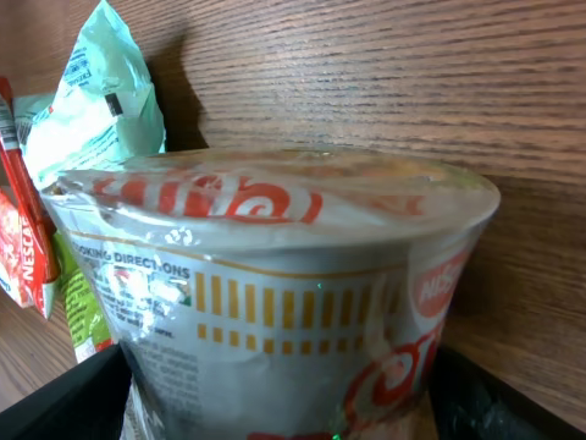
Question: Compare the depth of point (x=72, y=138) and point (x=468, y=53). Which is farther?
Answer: point (x=72, y=138)

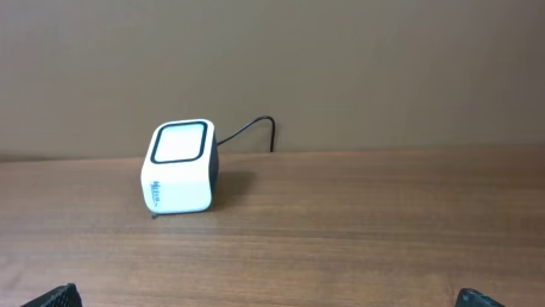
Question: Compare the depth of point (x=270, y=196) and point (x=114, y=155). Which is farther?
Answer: point (x=114, y=155)

